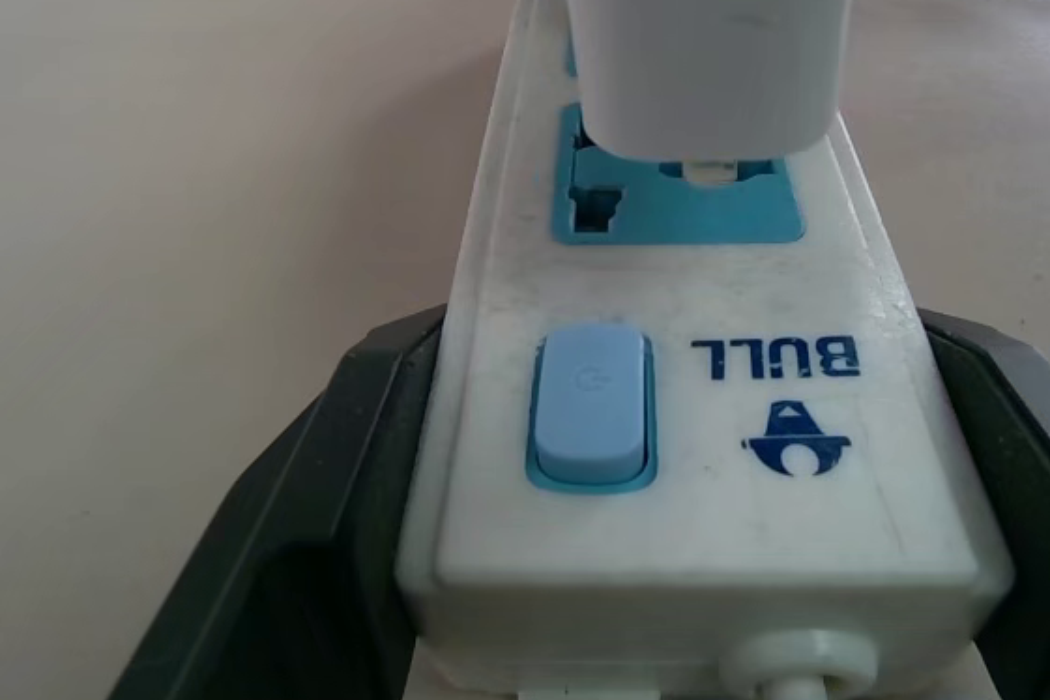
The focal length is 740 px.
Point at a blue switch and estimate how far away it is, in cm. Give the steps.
Position in the image: (592, 401)
Edges: (534, 407), (650, 407)
Apparent size = 650 - 534 = 116 px
Actual size: about 1.2 cm
Depth = focal length * actual size / apparent size = 740 * 1.2 / 116 = 7.7 cm
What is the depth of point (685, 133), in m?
0.086
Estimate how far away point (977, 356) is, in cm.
7.9
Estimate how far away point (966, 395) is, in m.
0.078
